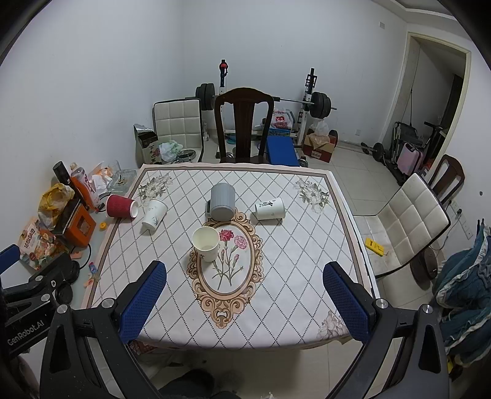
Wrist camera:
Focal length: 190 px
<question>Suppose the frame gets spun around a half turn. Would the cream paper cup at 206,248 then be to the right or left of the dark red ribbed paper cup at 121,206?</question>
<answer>Left.</answer>
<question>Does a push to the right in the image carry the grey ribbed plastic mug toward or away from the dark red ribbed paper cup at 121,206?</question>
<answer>Away from.</answer>
